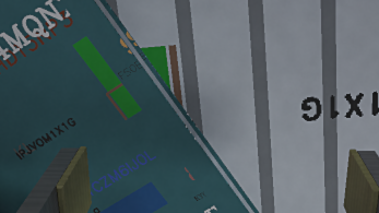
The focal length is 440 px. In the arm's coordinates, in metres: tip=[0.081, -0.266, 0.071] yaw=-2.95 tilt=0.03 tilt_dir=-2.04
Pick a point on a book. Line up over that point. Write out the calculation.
Book: pixel (72, 80)
Spot straight below the gripper: (216, 132)
Error right in the picture ≈ -0.050 m
Error up in the picture ≈ 0.025 m
Picture right, in the arm's axes = (cos(yaw), sin(yaw)) = (cos(-2.95), sin(-2.95)) = (-0.982, -0.190)
Picture up, in the arm's axes = (-sin(yaw), cos(yaw)) = (0.190, -0.982)
Move = error right · picture right + error up · picture up = -0.050 · (-0.982, -0.190) + 0.025 · (0.190, -0.982) = (0.054, -0.015) m
Target = tip + move = (0.081, -0.266) + (0.054, -0.015) = (0.135, -0.281) m
Distance to move = √(0.054² + (-0.015)²) = 0.056 m
Lined up to begin with (within 0.02 m)? 0.056 ≥ 0.02, so no
